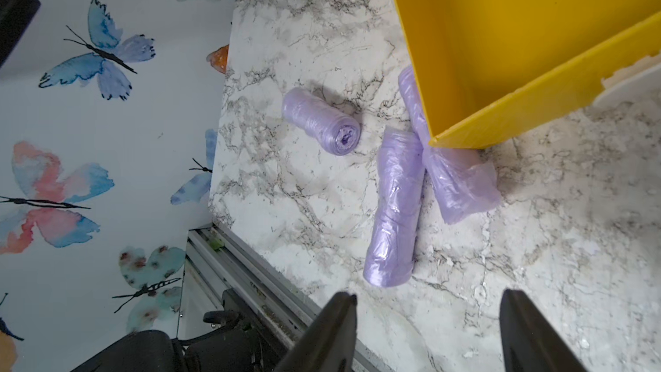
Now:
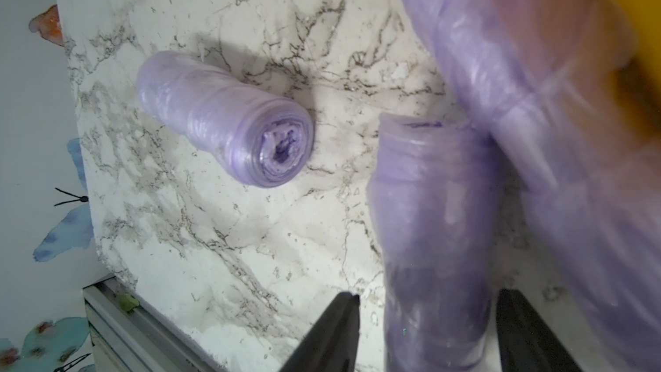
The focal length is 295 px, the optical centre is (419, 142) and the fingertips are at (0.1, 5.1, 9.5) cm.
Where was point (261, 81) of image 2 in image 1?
[340, 107]
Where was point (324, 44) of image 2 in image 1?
[372, 95]
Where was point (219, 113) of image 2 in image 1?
[323, 118]
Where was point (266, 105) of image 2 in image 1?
[342, 117]
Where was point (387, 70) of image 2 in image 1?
[395, 110]
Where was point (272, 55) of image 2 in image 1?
[347, 96]
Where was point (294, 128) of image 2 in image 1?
[352, 130]
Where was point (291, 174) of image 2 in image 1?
[347, 151]
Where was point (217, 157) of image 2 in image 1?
[317, 137]
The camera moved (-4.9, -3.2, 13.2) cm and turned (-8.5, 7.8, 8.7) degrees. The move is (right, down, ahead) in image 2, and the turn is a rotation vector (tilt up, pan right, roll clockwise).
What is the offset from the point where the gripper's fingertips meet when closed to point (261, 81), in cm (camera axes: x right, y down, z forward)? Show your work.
Match in image 1: (340, 107)
Lens distortion: small
Corrected for the turn = (340, 107) rotated by (8.5, -7.8, -8.7) degrees = (284, 75)
Disparity in x = 284 - 261 = 23 px
Pixels from centre = 284 - 419 = -135 px
Depth = (focal length * move right - pixels from centre * move ahead) / disparity = (295 * (-4.9) - (-135) * 13.2) / 23 = (-1445.5 - (-1782)) / 23 = 336.5 / 23 = 14.6 cm
Right of the camera: about -7.9 cm
Down from the camera: about -2.9 cm
Offset = (right, down, depth) - fingertips = (-7.9, -2.9, 14.6) - (0.1, 5.1, 9.5) = (-8.0, -8.0, 5.1) cm
Would closing now pinch that exact spot? no
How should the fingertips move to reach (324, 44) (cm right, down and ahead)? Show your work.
Match in image 1: (372, 95)
Lens distortion: small
Corrected for the turn = (372, 95) rotated by (8.5, -7.8, -8.7) degrees = (317, 58)
Disparity in y = 58 - 44 = 14 px
Pixels from centre = 58 - 142 = -84 px
Depth = (focal length * move down - pixels from centre * move ahead) / disparity = (295 * (-3.2) - (-84) * 13.2) / 14 = (-944 - (-1108.8)) / 14 = 164.8 / 14 = 11.8 cm
Right of the camera: about -3.8 cm
Down from the camera: about -3.7 cm
Offset = (right, down, depth) - fingertips = (-3.8, -3.7, 11.8) - (0.1, 5.1, 9.5) = (-3.9, -8.8, 2.3) cm
Would closing now pinch that exact spot? no
